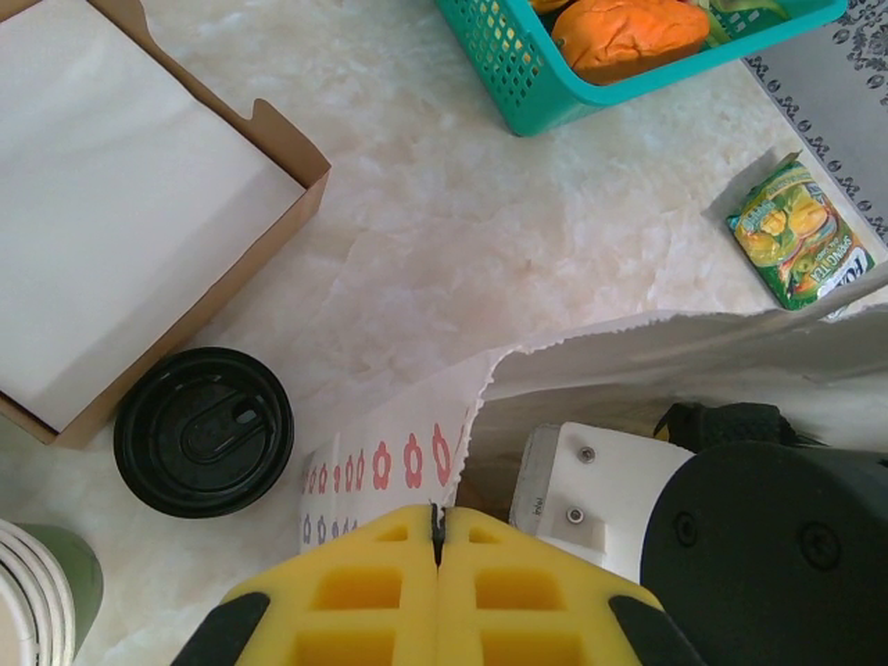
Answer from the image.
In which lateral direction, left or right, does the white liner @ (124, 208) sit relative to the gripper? left
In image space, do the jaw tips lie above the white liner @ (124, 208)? no
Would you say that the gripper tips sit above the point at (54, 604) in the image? yes
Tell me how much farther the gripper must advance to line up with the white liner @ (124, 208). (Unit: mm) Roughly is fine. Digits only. 247
